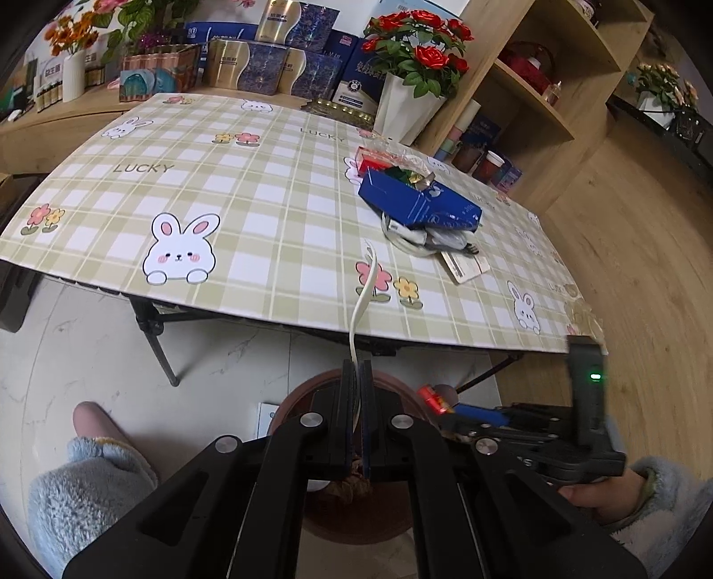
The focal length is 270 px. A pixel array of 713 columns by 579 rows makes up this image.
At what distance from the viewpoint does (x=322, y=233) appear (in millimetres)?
298

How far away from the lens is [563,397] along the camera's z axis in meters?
0.66

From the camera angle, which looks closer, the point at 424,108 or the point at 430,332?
the point at 430,332

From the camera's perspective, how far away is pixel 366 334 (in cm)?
24.4

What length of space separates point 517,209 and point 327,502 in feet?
3.06

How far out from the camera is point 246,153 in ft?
1.12

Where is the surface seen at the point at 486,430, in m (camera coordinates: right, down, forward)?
(0.107, 0.109, 0.186)

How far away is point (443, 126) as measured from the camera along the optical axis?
2.026 ft

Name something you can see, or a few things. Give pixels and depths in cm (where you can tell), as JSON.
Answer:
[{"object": "table", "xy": [276, 214], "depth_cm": 28.9}, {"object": "card", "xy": [466, 267], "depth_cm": 35.0}, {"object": "thin white fork", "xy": [366, 291]}]

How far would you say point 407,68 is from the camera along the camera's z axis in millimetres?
467

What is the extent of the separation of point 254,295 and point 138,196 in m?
0.20

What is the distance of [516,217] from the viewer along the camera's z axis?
67.5cm

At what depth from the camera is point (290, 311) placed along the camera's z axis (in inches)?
8.91

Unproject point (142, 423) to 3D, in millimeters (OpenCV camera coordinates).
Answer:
(-500, 302, 450)

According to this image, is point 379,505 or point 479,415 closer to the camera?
point 479,415

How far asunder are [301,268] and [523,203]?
2.991 feet

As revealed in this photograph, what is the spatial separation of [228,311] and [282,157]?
27.5 centimetres

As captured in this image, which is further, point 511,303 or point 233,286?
point 511,303
